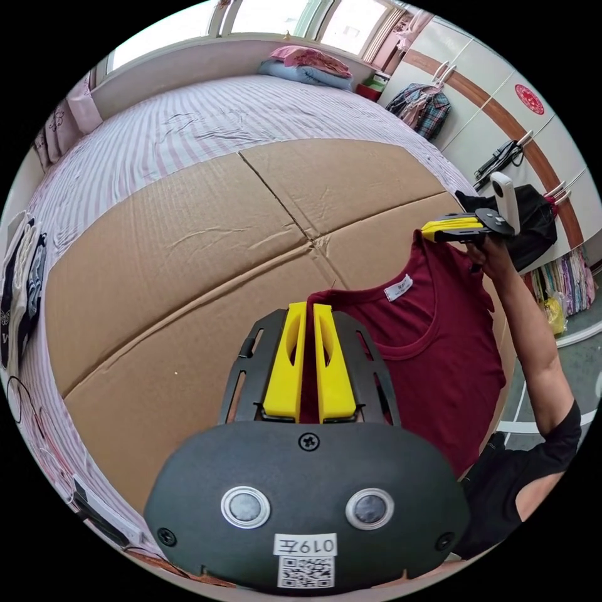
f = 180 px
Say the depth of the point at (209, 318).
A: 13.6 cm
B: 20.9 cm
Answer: B
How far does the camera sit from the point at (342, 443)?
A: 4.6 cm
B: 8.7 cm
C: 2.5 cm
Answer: A
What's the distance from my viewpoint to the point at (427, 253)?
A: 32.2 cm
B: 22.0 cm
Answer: A
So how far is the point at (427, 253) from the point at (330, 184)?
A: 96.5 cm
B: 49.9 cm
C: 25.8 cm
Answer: C
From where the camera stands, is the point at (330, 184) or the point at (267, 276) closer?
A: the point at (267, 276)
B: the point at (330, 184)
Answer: A
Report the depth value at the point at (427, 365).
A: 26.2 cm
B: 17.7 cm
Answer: A
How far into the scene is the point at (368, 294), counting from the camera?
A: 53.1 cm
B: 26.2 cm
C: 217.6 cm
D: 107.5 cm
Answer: B
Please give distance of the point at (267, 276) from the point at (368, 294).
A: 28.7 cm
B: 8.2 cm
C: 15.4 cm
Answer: C
